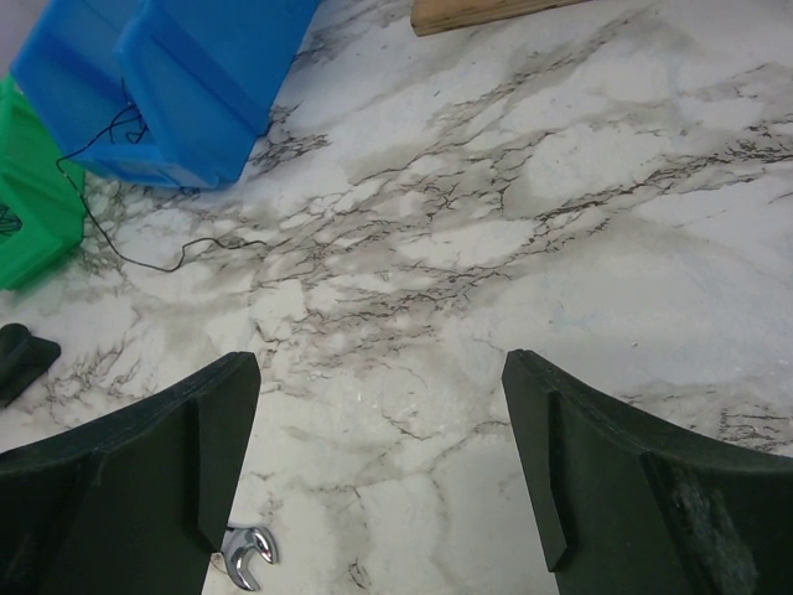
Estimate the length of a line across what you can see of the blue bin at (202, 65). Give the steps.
True size ≈ 18.0 cm
Edge pixels: (26, 94), (275, 94)
Size in the image = 275 − 26 = 249 px
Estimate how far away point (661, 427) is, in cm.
8.6
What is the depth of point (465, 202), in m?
0.270
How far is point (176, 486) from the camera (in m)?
0.094
